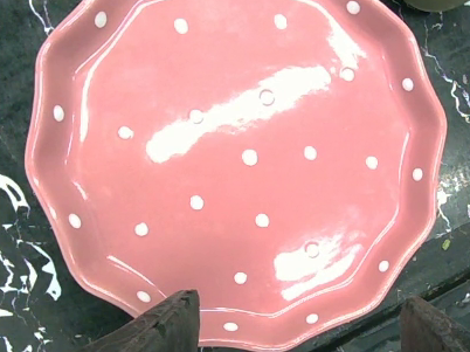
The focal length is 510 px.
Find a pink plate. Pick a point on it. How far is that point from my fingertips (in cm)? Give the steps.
Where the fingertips would meet: at (297, 304), depth ≈ 14.9 cm
Pink plate: at (236, 133), depth ≈ 24.9 cm
Forward = object depth - fingertip depth = 24.9 - 14.9 = 10.0 cm
Right of the fingertips ≈ -3.1 cm
Down from the fingertips ≈ -7.2 cm
Straight-line distance = √(forward² + right² + down²) = √(10.0² + (-3.1)² + (-7.2)²) = 12.7 cm
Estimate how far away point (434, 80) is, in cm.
31.5
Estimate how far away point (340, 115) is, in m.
0.26
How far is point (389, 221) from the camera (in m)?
0.27
